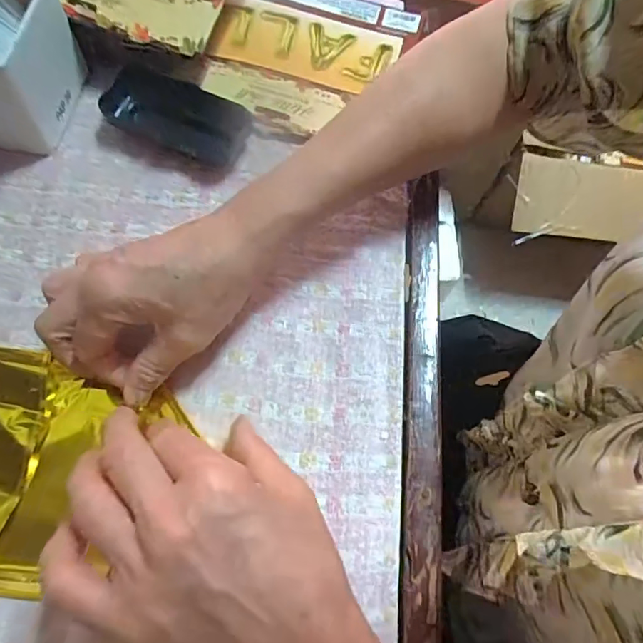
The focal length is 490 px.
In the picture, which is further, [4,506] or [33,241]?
[33,241]

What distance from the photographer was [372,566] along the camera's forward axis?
0.275 m

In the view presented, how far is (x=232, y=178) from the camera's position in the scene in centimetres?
37.6

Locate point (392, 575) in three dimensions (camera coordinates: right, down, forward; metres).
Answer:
(0.040, 0.143, 0.275)

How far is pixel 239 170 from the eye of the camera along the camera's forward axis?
1.242ft

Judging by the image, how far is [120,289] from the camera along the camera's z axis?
25.5 cm

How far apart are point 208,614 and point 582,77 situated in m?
0.312

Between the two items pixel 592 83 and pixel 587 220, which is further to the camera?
pixel 587 220

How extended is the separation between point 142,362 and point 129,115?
20.4cm

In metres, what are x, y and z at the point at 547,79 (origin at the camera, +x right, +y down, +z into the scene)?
(0.134, -0.144, 0.290)

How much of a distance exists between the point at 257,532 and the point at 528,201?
38.27 inches

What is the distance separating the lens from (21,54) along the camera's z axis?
0.342 metres

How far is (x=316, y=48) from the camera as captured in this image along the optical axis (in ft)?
1.354

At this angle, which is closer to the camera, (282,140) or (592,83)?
(592,83)

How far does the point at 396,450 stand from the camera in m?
0.304

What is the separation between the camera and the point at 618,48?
0.248 meters

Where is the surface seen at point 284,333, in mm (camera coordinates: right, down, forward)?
(-25, 9, 333)

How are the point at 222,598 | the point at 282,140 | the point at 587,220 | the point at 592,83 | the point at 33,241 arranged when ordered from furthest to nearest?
the point at 587,220 > the point at 282,140 > the point at 33,241 > the point at 592,83 > the point at 222,598

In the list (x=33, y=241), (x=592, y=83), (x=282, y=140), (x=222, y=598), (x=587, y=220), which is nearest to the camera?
(x=222, y=598)

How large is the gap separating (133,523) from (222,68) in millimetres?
351

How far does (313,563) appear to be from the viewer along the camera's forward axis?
0.205m

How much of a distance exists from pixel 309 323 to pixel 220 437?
0.095m

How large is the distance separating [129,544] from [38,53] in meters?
0.347
